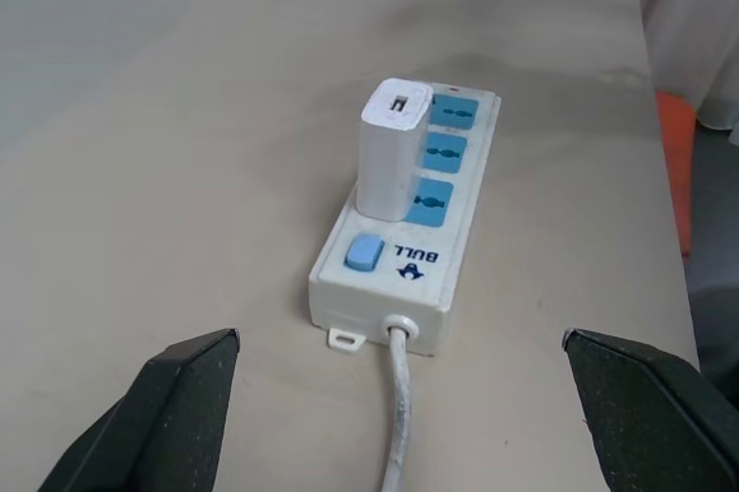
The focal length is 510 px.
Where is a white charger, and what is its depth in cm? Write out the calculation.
Location: (389, 151)
Edge pixels: (379, 218), (400, 81)
Size in pixels = √((400 − 379)² + (218 − 81)²) = 139 px
Real size ≈ 5.6 cm
Distance = focal length × real size / size in pixels = 510 × 5.6 / 139 = 20.5 cm
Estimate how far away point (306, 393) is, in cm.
20.2
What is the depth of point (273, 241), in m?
0.253
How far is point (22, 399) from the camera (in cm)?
20.1
